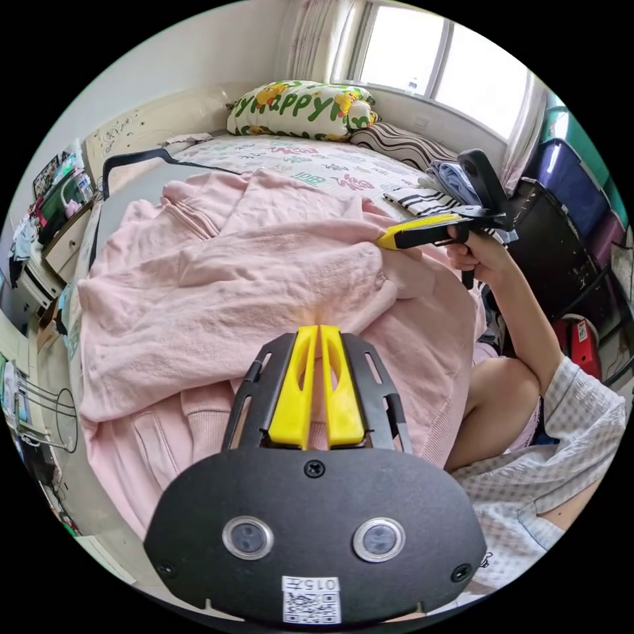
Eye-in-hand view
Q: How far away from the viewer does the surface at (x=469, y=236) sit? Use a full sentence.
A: Along the camera's viewing axis, the surface at (x=469, y=236) is 17.2 centimetres out.
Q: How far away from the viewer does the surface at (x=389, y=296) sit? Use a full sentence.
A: Along the camera's viewing axis, the surface at (x=389, y=296) is 19.2 centimetres out.
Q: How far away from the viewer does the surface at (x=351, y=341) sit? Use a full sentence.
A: Along the camera's viewing axis, the surface at (x=351, y=341) is 10.6 centimetres out.
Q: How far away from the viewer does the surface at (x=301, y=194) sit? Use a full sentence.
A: Along the camera's viewing axis, the surface at (x=301, y=194) is 32.7 centimetres out.
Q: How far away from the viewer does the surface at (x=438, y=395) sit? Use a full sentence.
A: Along the camera's viewing axis, the surface at (x=438, y=395) is 16.6 centimetres out.
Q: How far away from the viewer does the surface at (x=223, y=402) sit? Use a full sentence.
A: Along the camera's viewing axis, the surface at (x=223, y=402) is 13.1 centimetres out.
